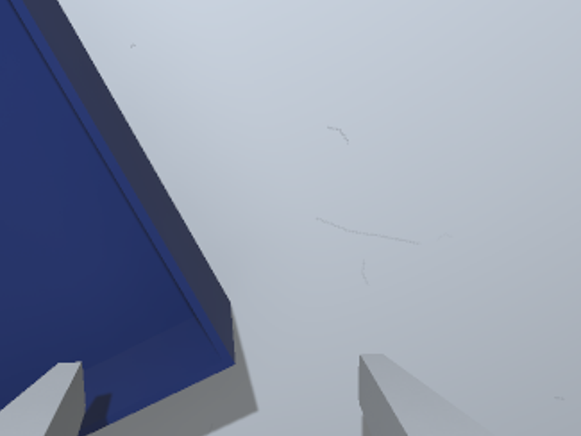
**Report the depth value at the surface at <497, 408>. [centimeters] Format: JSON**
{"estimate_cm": 22.4}

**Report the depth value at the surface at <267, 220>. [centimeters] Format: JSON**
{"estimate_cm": 18.7}

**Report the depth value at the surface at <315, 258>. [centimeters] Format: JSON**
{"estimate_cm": 19.4}

